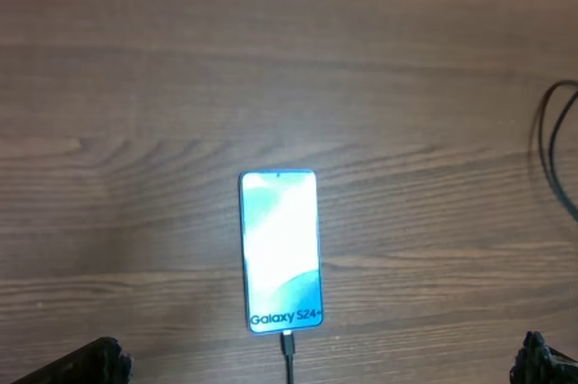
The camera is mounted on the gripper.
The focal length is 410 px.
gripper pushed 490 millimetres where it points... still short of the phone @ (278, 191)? Nope
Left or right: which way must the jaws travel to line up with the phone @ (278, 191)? I'd say left.
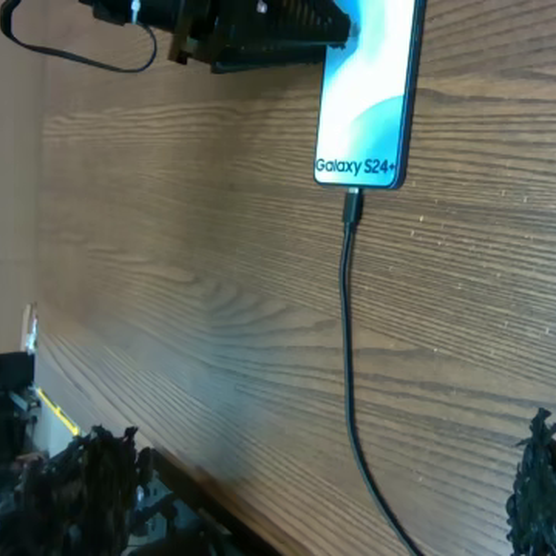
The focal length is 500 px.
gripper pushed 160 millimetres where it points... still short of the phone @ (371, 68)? Yep
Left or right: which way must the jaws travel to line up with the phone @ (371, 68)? I'd say right.
